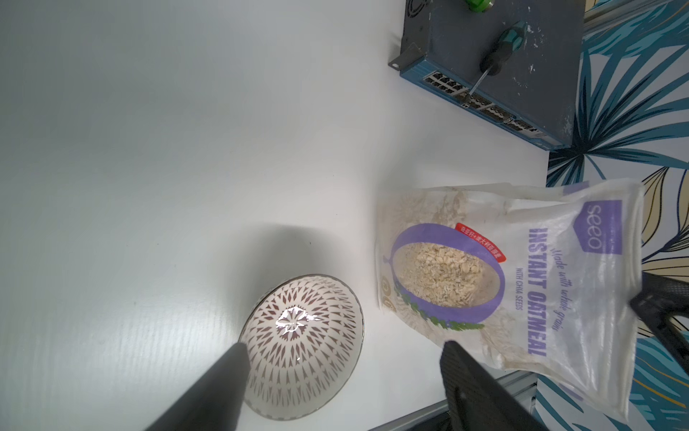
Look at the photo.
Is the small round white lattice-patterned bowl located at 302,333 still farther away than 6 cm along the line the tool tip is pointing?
yes

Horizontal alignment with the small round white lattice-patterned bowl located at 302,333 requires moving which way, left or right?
left

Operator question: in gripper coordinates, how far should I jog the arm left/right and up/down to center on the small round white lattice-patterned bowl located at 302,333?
left 4.2 cm, down 12.6 cm

